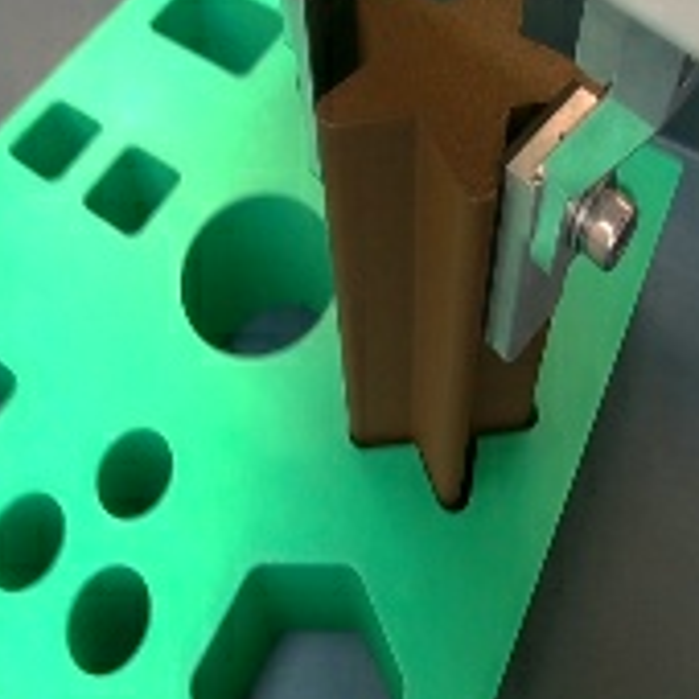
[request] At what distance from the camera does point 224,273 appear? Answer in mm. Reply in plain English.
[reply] Along the camera's viewing axis, point 224,273 is 241 millimetres out.
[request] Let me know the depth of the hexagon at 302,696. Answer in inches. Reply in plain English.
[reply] The hexagon at 302,696 is at a depth of 7.8 inches.
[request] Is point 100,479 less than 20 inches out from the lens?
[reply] yes
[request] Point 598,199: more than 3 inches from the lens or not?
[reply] yes
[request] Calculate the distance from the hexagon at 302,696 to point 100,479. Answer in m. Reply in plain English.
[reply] The segment joining the hexagon at 302,696 and point 100,479 has a length of 0.079 metres.
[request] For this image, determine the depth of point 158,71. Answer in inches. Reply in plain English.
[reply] Along the camera's viewing axis, point 158,71 is 10.2 inches out.
